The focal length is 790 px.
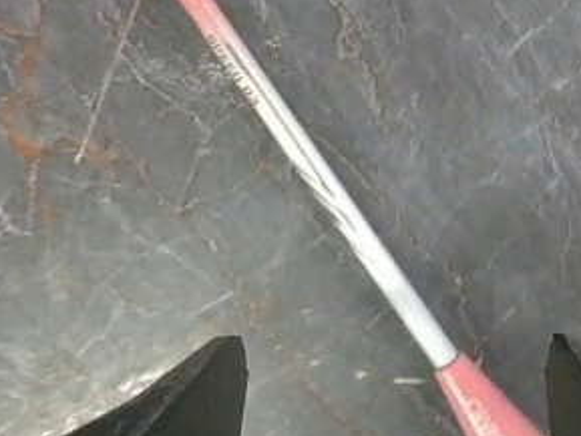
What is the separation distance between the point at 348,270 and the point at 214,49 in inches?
2.57

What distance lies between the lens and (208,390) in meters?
0.128

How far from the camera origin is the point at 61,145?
0.676 feet

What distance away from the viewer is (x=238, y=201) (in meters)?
0.206

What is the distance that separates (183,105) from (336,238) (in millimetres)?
51

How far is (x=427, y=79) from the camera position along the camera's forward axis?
201 millimetres

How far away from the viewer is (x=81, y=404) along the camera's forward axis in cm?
21.4

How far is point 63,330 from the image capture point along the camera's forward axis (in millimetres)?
212

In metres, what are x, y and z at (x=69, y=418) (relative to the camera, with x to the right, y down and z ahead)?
(-0.058, 0.053, 0.215)

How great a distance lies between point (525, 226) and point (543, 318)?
2.6 centimetres

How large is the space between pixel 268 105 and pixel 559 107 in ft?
0.248

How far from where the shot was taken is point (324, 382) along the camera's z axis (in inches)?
8.32

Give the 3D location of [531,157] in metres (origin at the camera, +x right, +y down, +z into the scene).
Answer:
(0.064, -0.016, 0.202)

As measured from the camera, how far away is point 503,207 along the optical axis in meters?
0.204

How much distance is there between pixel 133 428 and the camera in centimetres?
10.5

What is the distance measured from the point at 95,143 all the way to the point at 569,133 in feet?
0.399

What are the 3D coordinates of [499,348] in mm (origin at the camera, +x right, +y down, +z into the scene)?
(57, 36, 209)

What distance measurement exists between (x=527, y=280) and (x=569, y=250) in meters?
0.014
